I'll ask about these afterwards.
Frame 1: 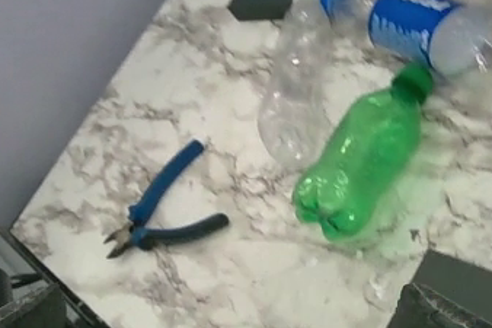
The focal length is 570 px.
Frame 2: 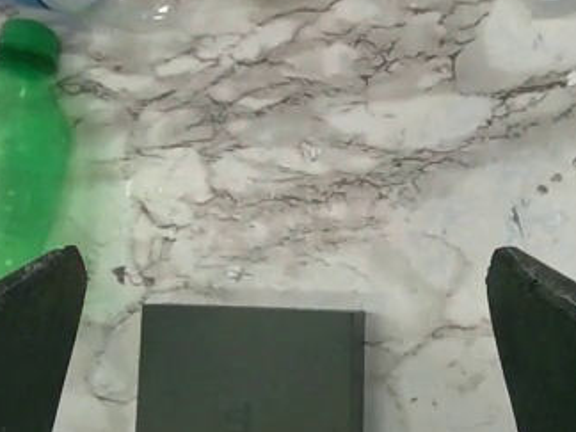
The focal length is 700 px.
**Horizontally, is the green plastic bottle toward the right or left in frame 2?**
left

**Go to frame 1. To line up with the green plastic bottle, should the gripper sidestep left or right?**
right

